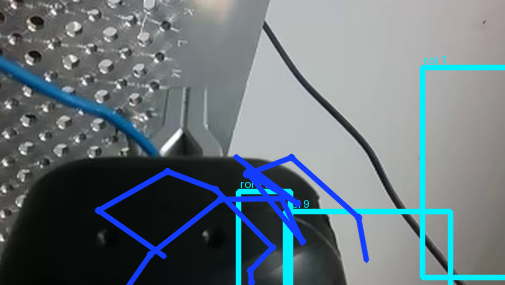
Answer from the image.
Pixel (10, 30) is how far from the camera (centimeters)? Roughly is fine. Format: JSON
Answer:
{"answer_cm": 25}
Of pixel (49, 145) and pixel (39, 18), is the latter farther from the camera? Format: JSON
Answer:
{"answer": false}
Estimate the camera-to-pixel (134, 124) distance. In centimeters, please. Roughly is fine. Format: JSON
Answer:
{"answer_cm": 30}
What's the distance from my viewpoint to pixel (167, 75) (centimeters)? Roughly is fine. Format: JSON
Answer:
{"answer_cm": 29}
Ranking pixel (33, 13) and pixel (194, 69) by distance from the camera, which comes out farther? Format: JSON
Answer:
{"answer": "pixel (194, 69)"}
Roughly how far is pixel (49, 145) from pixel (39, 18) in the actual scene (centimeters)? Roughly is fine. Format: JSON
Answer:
{"answer_cm": 8}
